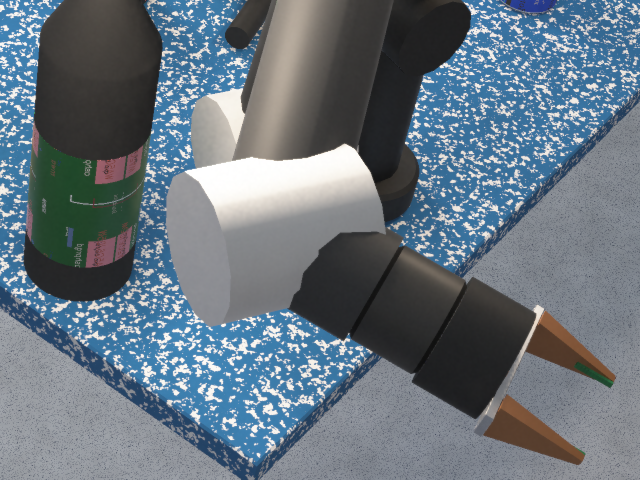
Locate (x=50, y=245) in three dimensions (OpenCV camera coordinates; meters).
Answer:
(-0.208, 0.004, 1.355)

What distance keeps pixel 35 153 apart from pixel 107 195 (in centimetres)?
6.2

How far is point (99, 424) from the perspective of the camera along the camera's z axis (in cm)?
228.2

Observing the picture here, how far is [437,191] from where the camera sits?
1555mm

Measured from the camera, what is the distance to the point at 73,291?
138.5cm

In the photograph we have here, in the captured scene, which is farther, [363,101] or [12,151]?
[12,151]

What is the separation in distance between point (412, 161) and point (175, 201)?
19.35 inches

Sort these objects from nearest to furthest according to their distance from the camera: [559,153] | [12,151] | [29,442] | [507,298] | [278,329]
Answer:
[507,298] < [278,329] < [12,151] < [559,153] < [29,442]

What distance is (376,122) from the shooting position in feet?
4.756

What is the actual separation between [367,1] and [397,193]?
0.401 meters

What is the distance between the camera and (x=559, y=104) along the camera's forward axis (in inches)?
65.74

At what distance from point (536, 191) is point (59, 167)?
1.580 feet

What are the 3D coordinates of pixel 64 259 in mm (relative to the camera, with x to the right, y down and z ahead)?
(-198, 15, 1360)

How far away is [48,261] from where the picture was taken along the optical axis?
136.9 cm

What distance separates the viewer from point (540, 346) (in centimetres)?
108.9

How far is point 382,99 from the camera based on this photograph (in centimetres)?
143.2

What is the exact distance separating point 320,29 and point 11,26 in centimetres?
59.7

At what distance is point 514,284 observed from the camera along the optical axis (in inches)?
102.04

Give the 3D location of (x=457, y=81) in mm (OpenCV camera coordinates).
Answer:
(131, -151, 1668)

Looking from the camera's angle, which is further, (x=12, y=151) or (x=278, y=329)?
(x=12, y=151)

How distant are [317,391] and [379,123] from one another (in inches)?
9.23

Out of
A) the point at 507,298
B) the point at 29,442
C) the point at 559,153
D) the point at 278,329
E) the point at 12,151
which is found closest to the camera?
the point at 507,298

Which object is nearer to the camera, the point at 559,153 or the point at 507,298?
the point at 507,298
